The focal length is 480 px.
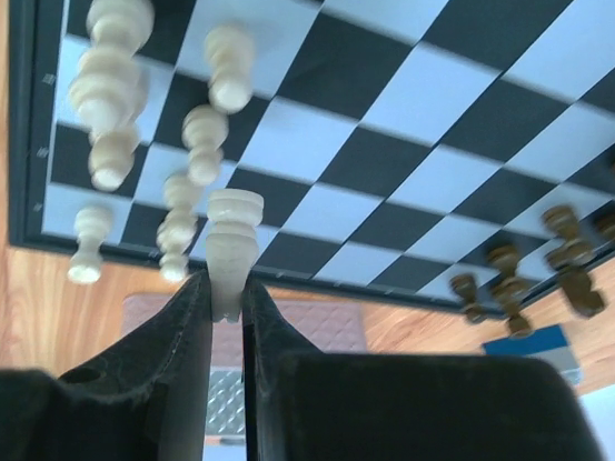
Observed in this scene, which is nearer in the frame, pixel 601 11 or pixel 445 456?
pixel 445 456

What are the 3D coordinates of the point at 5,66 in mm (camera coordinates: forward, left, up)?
(163, 112, 61)

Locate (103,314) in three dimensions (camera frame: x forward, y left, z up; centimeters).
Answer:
(32.4, 14.5, -6.0)

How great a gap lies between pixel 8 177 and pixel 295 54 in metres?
0.124

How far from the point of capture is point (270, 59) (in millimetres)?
155

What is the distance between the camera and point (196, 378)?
0.335ft

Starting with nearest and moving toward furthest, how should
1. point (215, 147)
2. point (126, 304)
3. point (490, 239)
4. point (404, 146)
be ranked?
point (215, 147) → point (404, 146) → point (490, 239) → point (126, 304)

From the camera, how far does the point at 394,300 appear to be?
0.307 metres

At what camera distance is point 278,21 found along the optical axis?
5.72 inches

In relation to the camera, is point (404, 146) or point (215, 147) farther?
point (404, 146)

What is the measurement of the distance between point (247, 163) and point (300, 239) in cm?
6.2

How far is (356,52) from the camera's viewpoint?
159 millimetres

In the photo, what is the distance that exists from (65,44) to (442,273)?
0.229 m

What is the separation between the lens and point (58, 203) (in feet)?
0.645

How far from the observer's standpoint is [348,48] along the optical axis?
6.19 inches

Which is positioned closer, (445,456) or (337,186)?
(445,456)

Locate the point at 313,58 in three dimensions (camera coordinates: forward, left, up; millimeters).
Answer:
(158, -1, 57)

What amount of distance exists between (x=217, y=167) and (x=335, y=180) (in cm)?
6.6

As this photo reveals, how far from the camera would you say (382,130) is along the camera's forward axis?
189 mm

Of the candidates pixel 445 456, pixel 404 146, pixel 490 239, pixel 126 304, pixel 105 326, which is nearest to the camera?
pixel 445 456

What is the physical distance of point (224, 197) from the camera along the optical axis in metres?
0.135
